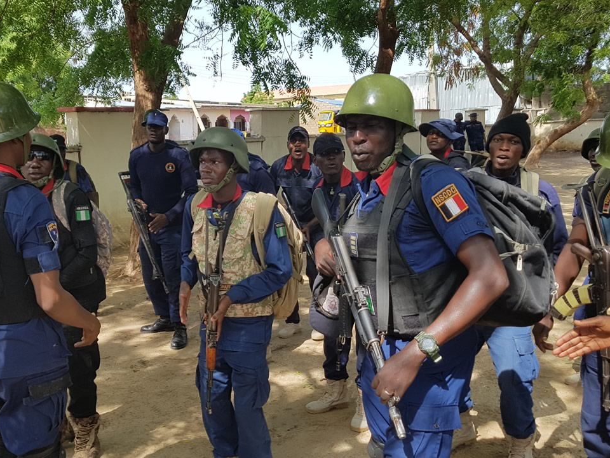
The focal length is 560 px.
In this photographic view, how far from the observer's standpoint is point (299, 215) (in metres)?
5.71

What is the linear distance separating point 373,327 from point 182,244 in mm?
1702

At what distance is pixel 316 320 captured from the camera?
257cm

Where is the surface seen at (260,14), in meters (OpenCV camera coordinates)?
(-0.38, -1.81, 4.72)

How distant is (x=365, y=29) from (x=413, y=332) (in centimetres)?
534

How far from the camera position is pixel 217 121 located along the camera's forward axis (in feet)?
83.9

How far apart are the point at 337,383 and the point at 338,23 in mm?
3963

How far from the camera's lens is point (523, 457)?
3.32 m

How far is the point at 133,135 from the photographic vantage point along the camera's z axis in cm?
766

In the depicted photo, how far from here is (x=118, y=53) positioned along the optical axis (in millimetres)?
7369

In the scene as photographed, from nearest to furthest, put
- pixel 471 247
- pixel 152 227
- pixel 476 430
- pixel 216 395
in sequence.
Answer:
pixel 471 247, pixel 216 395, pixel 476 430, pixel 152 227

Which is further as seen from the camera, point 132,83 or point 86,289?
point 132,83

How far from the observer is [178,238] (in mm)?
5624

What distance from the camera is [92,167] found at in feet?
30.2

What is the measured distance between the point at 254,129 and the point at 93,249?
8.62 m

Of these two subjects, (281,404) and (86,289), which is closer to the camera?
(86,289)

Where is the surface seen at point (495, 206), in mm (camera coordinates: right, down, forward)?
(685, -81, 2047)

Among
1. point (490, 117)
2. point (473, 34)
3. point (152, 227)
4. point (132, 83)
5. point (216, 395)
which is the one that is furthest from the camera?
point (490, 117)

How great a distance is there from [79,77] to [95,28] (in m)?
0.96

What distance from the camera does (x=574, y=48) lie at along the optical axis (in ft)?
34.4

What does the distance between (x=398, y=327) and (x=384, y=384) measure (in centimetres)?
29

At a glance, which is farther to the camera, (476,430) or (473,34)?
(473,34)

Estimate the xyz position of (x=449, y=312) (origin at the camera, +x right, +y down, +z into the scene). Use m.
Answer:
(0.46, 0.27, 1.83)
